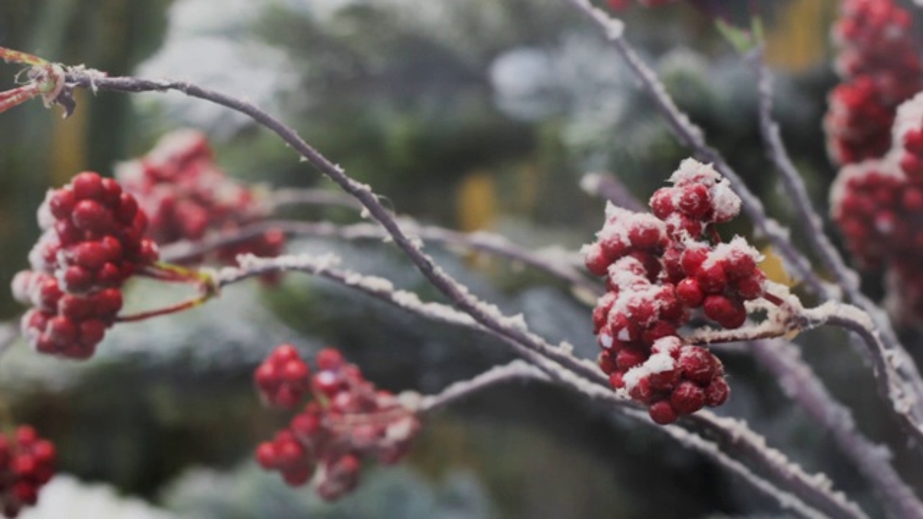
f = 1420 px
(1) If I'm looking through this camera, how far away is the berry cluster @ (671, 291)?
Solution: 32.2 centimetres
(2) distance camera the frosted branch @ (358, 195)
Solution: 34.3 centimetres
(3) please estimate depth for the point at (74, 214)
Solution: 39.2 centimetres
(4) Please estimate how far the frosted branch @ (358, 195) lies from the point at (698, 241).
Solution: 8.2 centimetres
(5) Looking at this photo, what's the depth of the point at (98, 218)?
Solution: 39.2 centimetres
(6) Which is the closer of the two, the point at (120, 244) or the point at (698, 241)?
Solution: The point at (698, 241)
